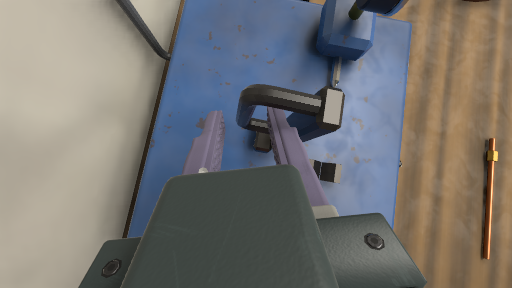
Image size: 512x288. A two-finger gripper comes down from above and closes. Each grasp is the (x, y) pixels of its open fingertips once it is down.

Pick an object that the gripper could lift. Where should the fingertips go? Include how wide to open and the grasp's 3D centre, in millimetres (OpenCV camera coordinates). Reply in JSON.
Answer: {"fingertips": [[478, 195], [499, 198]], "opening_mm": 36, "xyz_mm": [393, 89, 373]}

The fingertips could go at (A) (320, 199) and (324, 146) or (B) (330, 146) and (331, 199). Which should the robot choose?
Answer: B

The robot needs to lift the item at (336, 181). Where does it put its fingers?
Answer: [[322, 198], [339, 148]]

